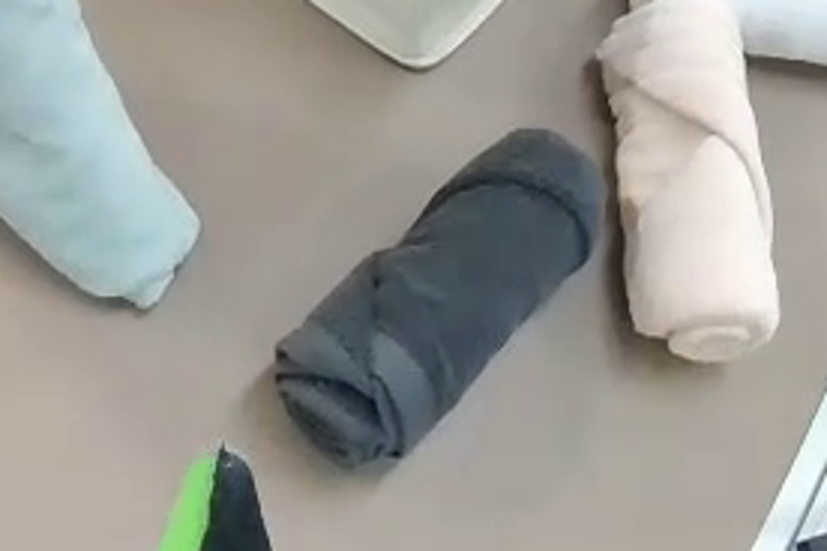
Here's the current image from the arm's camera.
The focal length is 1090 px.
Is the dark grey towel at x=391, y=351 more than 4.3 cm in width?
Yes.
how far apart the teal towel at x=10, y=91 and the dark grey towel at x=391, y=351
In the real scene, the teal towel at x=10, y=91 and the dark grey towel at x=391, y=351 are separated by 205 mm, point to point.
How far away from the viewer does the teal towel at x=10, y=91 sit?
The distance from the camera to the teal towel at x=10, y=91 is 455 mm.
